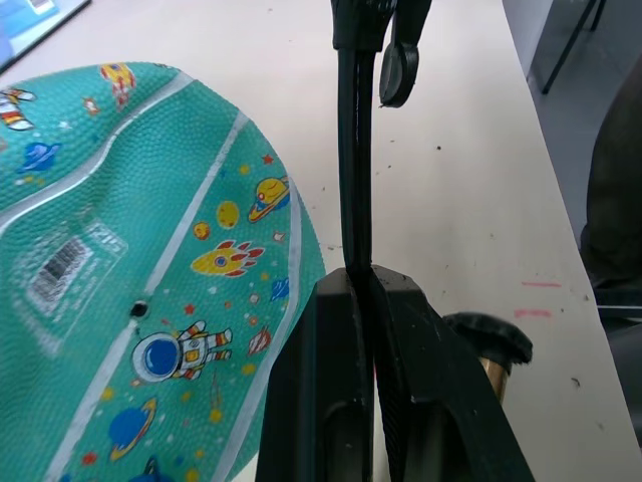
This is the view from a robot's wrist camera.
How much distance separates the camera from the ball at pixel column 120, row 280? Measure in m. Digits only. 0.164
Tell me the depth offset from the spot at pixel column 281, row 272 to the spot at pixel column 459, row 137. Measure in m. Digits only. 0.145
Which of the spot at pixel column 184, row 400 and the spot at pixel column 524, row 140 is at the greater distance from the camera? spot at pixel column 524, row 140
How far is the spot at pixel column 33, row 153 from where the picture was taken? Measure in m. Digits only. 0.121
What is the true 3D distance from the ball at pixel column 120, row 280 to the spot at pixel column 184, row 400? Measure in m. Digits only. 0.056
